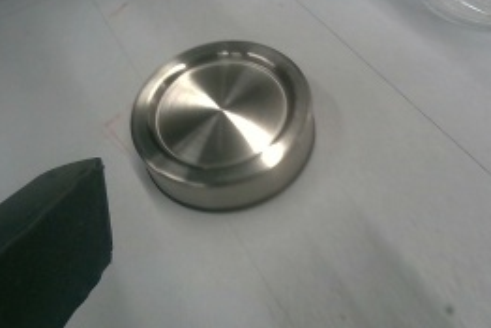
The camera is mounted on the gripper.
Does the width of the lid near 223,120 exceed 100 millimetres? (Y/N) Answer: N.
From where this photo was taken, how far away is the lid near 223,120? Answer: Around 155 millimetres.
